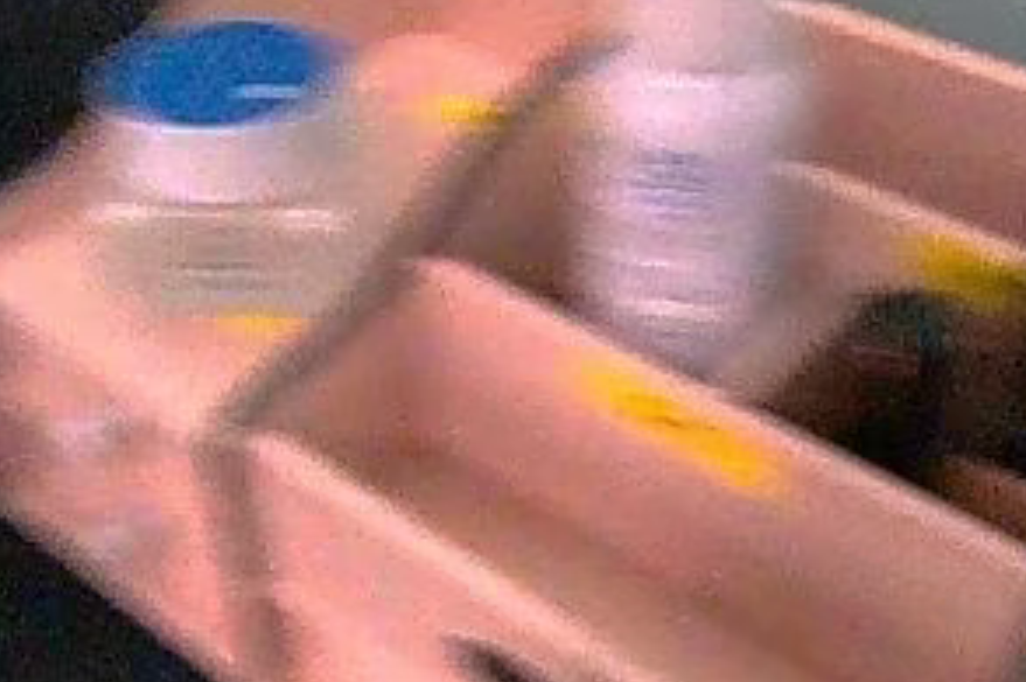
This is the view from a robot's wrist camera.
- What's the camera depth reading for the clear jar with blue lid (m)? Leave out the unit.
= 0.306
